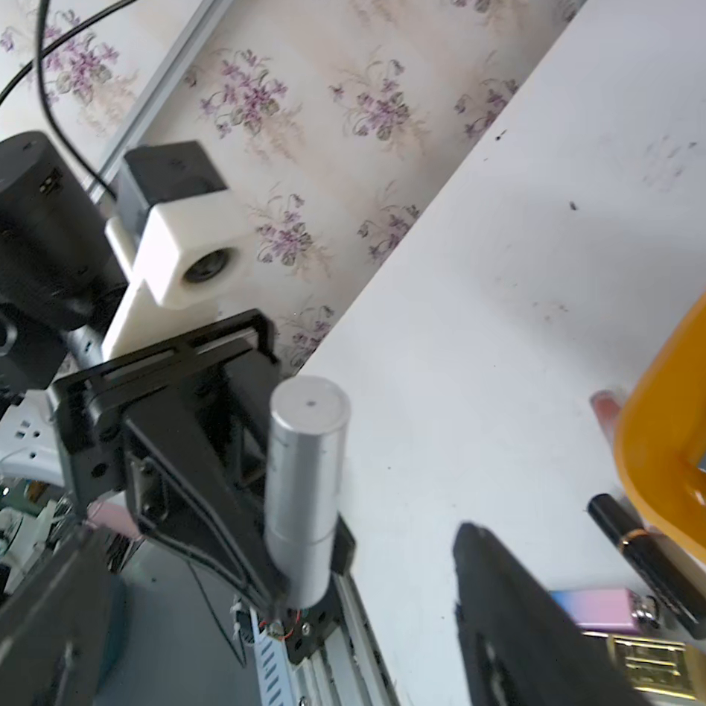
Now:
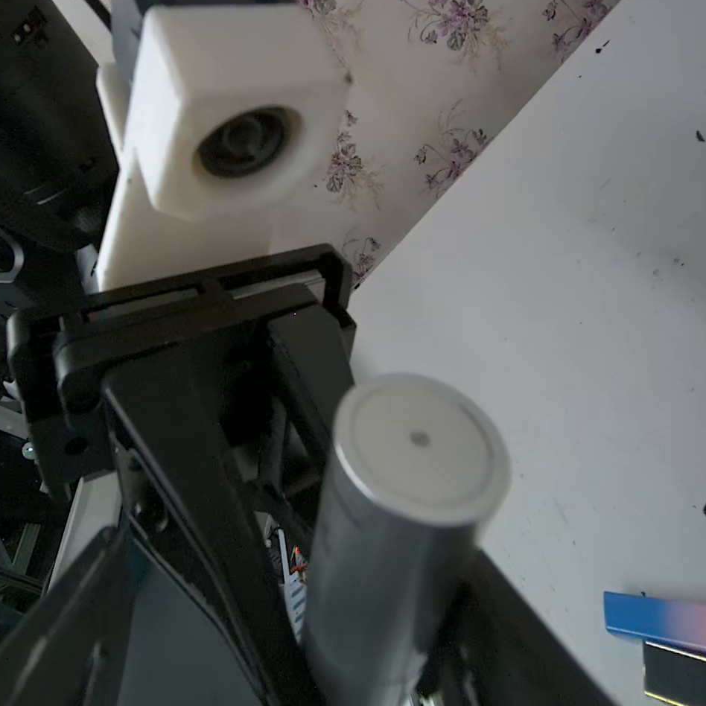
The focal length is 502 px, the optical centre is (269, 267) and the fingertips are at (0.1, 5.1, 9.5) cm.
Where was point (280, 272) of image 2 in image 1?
[226, 331]
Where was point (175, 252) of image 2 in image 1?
[161, 329]
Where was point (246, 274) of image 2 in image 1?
[204, 336]
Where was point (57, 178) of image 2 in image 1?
[61, 280]
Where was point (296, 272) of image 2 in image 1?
[237, 331]
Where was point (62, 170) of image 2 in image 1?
[65, 275]
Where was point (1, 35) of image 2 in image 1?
[32, 187]
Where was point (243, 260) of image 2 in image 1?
[200, 327]
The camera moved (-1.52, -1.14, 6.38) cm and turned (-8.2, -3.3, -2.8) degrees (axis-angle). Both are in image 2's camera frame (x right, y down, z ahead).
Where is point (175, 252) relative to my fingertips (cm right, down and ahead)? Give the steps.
Match in image 1: (161, 329)
Lens distortion: small, but non-square pixels can throw off triangulation
Depth ~ 13.3 cm
Right of the camera = (x - centre x) * depth / focal length = (175 - 269) * 13.3 / 502 = -2.5 cm
Down from the camera = (y - centre y) * depth / focal length = (252 - 267) * 13.3 / 502 = -0.4 cm
Offset = (right, down, depth) - fingertips = (-2.5, -0.4, 13.3) - (0.1, 5.1, 9.5) = (-2.6, -5.5, 3.8) cm
Between the fingers? no
